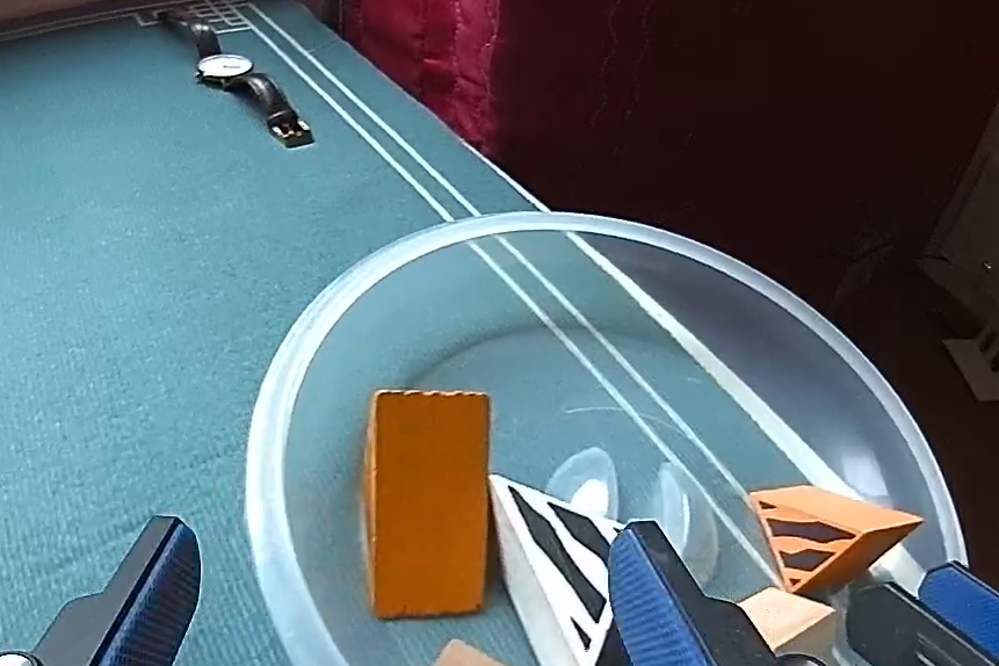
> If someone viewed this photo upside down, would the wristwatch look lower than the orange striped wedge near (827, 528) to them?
yes
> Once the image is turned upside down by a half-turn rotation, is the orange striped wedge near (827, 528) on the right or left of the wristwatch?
left
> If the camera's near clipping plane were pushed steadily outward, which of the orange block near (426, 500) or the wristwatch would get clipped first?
the orange block
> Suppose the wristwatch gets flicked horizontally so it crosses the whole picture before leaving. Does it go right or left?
right
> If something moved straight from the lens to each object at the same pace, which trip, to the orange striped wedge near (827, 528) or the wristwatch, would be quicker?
the orange striped wedge
